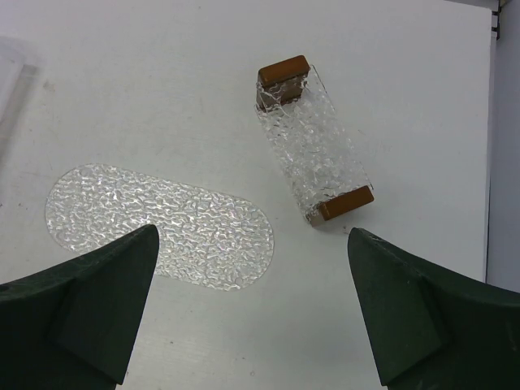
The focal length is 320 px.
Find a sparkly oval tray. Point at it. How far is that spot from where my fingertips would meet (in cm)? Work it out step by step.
Where the fingertips would meet: pixel (252, 234), depth: about 14.9 cm
Sparkly oval tray: pixel (217, 243), depth: about 40.1 cm
Forward = object depth - fingertip depth = 40.1 - 14.9 = 25.2 cm
Right of the fingertips: about -4.8 cm
Down from the fingertips: about 4.3 cm
Total distance = sqrt(forward^2 + right^2 + down^2) = sqrt(25.2^2 + (-4.8)^2 + 4.3^2) = 26.0 cm
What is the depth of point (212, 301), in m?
0.39
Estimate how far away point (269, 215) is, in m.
0.41
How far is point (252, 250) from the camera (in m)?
0.40
